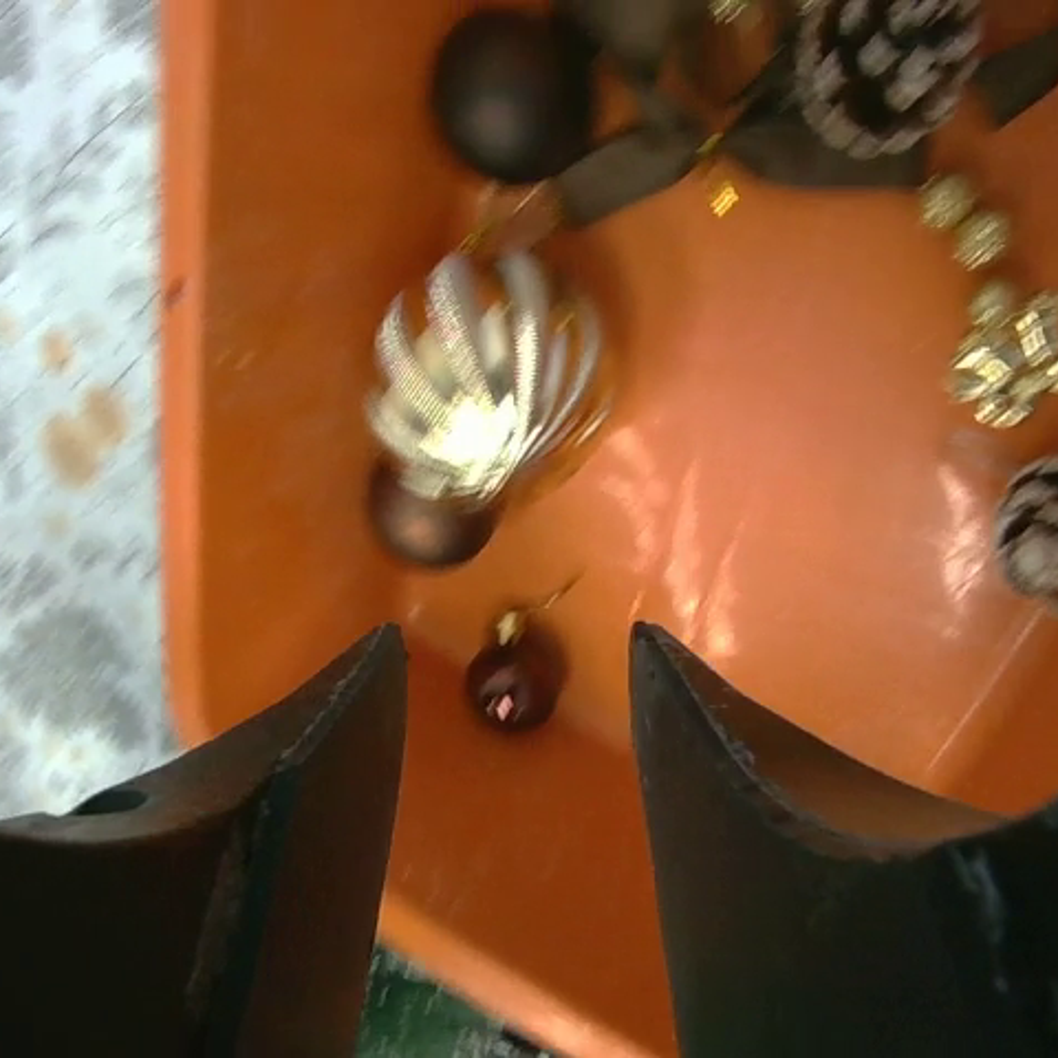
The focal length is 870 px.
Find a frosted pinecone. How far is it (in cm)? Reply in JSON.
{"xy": [882, 65], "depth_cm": 19.3}
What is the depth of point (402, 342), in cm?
23.7
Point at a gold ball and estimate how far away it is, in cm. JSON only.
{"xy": [981, 241], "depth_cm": 22.0}
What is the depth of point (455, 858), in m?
0.298
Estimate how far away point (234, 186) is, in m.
0.213
